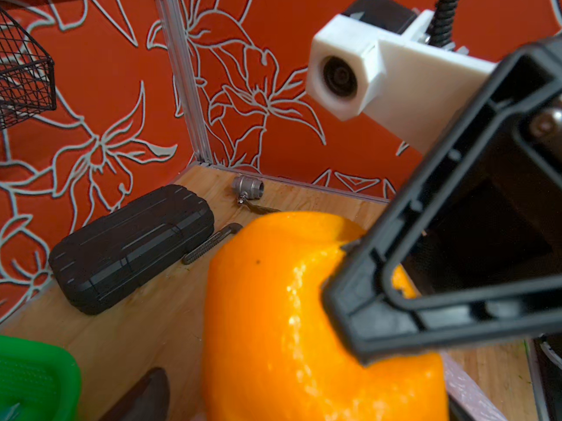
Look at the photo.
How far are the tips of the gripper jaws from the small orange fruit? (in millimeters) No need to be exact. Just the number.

44

